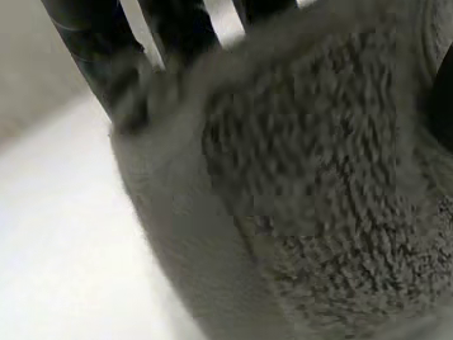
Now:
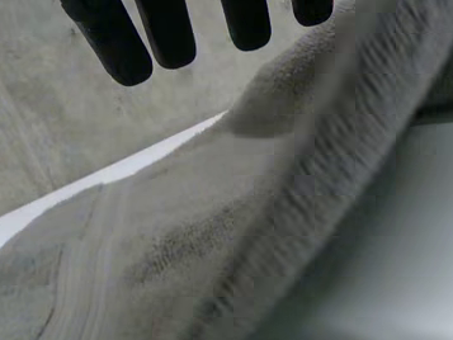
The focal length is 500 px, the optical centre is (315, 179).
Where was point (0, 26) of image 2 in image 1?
out of view
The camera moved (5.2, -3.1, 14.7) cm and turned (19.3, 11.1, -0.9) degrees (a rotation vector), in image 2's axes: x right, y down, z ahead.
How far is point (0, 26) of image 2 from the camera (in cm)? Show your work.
Match in image 1: out of view, so can't triangulate
Depth by eye ≈ 51.7 cm
